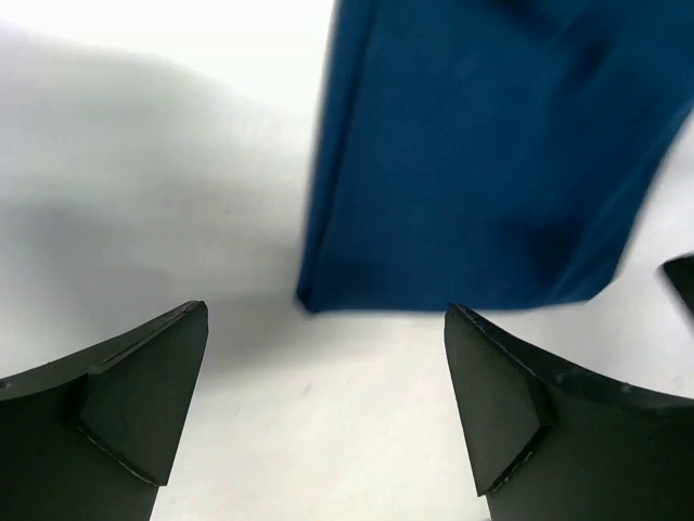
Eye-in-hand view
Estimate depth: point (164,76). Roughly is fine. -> around 0.14 m
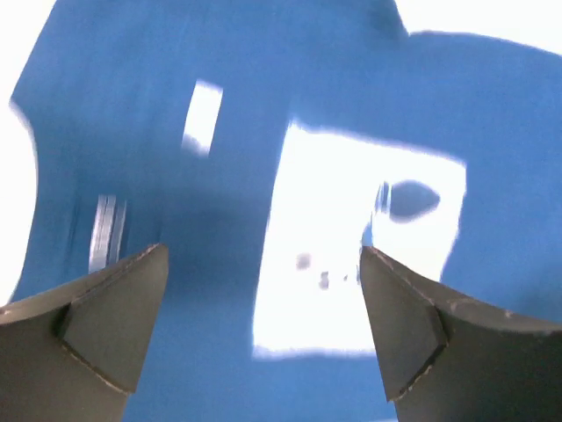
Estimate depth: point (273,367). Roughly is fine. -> around 0.31 m
